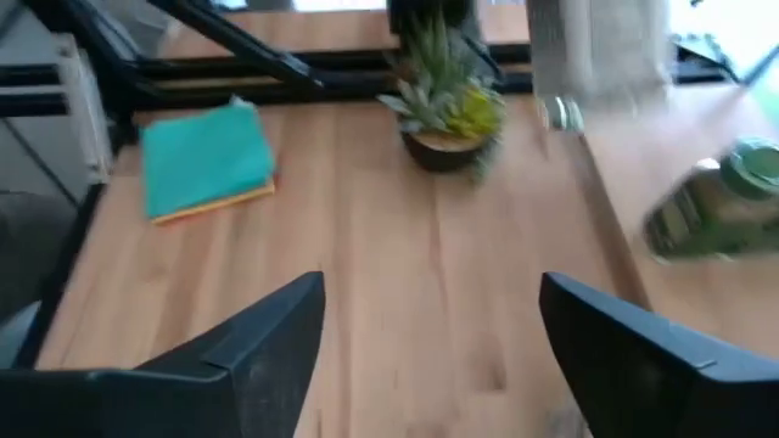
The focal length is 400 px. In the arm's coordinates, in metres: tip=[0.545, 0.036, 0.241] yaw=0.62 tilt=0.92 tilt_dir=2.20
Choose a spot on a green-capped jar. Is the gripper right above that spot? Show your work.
Green-capped jar: at (715, 218)
Where the gripper would land: (415, 403)
Gap right in the image ≈ 0.203 m
Gap up in the image ≈ 0.100 m
Image right, in the arm's axes = (cos(yaw), sin(yaw)) = (cos(0.62), sin(0.62)) = (0.814, 0.581)
Image up, in the arm's axes = (-sin(yaw), cos(yaw)) = (-0.581, 0.814)
Move = gap right × image right + gap up × image up = 0.203 × (0.814, 0.581) + 0.100 × (-0.581, 0.814) = (0.107, 0.199) m
Target = tip + move = (0.545, 0.036) + (0.107, 0.199) = (0.652, 0.235) m
Distance to move = √(0.107² + 0.199²) = 0.226 m
Lined up (within 0.02 m)? 0.226 ≥ 0.02, so no
